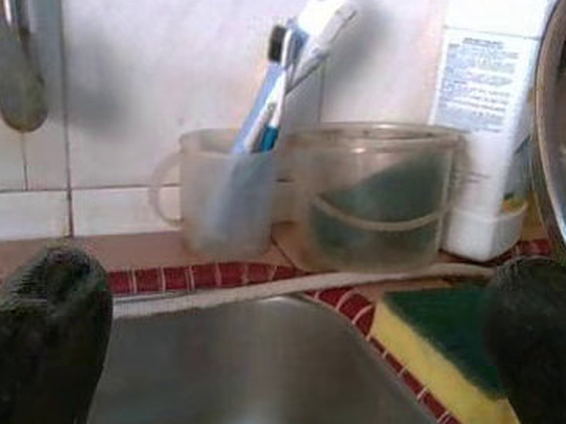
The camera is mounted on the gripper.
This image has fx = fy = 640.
Operator: Find the depth of the spot at pixel 252,157. (in metres) Round it.
Robot: About 0.41 metres.
Operator: Find the depth of the spot at pixel 77,185. (in metres) Round it.
Robot: About 0.44 metres.
Operator: Find the depth of the spot at pixel 532,288. (in metres) Round it.
Robot: About 0.09 metres.
Operator: Find the depth of the spot at pixel 347,237. (in metres) Round it.
Robot: About 0.40 metres.
Operator: Find the depth of the spot at pixel 179,406. (in metres) Round it.
Robot: About 0.43 metres.
Operator: Find the depth of the spot at pixel 374,5. (in metres) Round it.
Robot: About 0.48 metres.
Operator: what is distance of the spot at pixel 261,110 to the camera
(in metres) Round it.
Robot: Close to 0.40 metres.
